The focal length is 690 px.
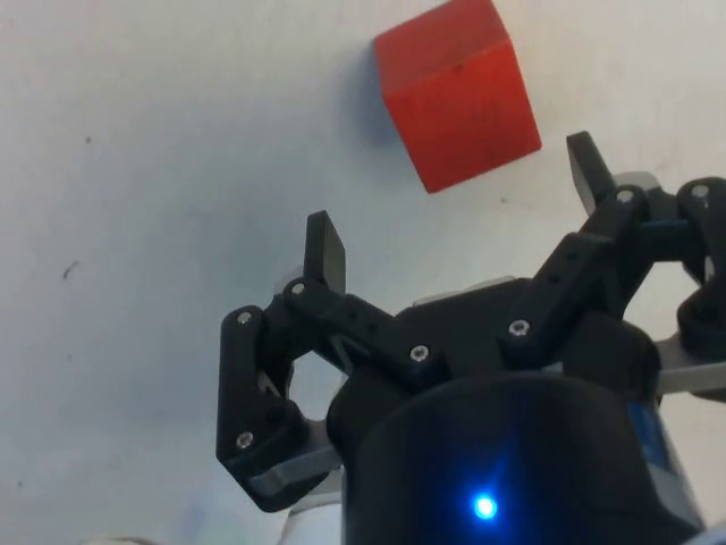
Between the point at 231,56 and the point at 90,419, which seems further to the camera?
the point at 90,419

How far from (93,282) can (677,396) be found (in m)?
0.387

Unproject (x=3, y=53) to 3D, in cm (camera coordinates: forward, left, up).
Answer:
(28.4, 14.7, 9.4)

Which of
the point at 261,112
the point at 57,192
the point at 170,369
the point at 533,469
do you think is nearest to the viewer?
the point at 533,469

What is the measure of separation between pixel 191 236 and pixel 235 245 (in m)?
0.023

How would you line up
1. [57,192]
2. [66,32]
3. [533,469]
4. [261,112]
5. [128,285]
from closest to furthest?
1. [533,469]
2. [66,32]
3. [261,112]
4. [57,192]
5. [128,285]

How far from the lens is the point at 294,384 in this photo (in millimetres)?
441

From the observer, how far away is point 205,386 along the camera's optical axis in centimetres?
43.6

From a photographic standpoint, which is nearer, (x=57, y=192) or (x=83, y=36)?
(x=83, y=36)

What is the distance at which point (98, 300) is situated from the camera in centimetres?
37.9

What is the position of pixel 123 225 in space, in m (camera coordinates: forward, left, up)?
(0.346, 0.121, 0.030)

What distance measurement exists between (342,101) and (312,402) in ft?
0.714

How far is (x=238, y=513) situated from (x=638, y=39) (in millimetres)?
433

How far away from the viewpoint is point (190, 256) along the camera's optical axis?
1.188 feet

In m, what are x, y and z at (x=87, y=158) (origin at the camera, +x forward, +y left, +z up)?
(0.319, 0.127, 0.058)

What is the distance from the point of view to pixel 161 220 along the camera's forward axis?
0.345 m

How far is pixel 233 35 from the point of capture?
28.5 cm

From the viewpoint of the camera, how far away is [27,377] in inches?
16.46

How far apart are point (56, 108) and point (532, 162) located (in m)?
0.218

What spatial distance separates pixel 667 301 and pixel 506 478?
0.339 meters

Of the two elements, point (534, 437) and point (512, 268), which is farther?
point (512, 268)

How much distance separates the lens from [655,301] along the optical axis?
16.08 inches

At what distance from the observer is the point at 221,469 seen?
0.501 meters
